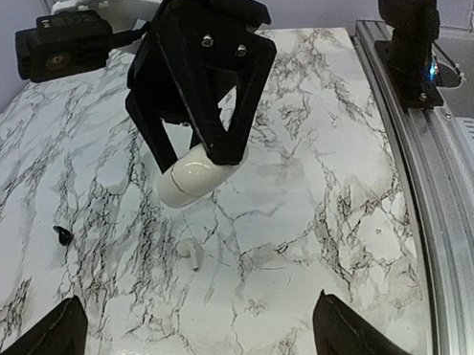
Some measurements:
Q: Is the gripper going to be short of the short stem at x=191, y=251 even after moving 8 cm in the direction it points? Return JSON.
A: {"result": true}
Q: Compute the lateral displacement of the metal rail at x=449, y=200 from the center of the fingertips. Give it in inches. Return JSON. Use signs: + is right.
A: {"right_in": 10}
